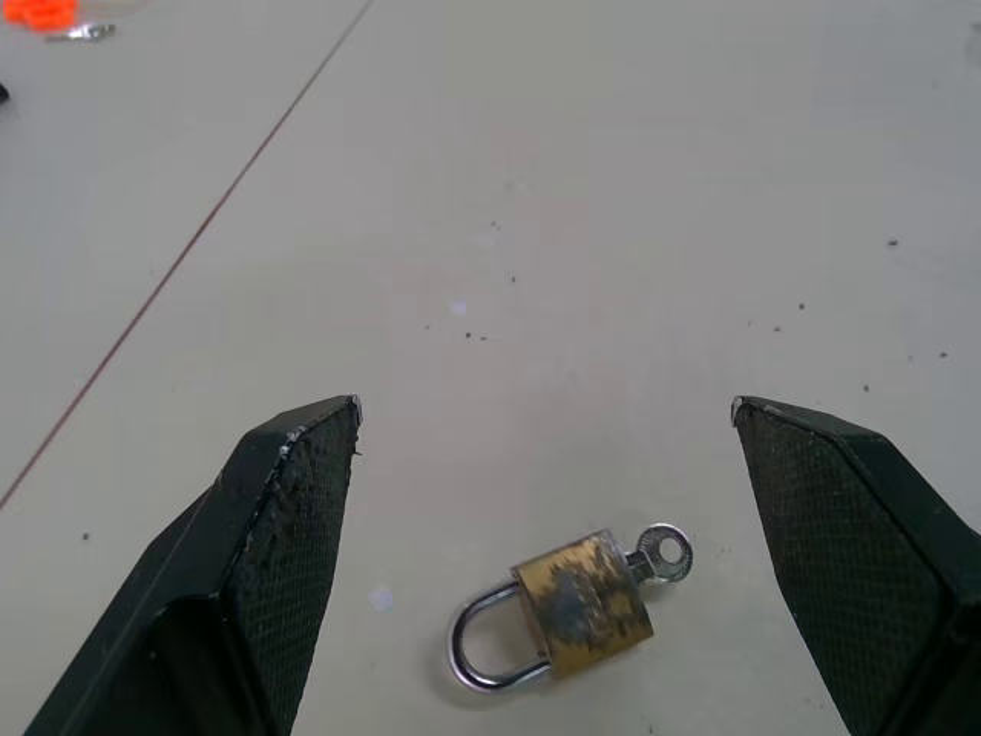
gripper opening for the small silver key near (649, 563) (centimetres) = 1.3
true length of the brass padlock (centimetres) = 5.4
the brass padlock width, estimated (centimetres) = 2.2
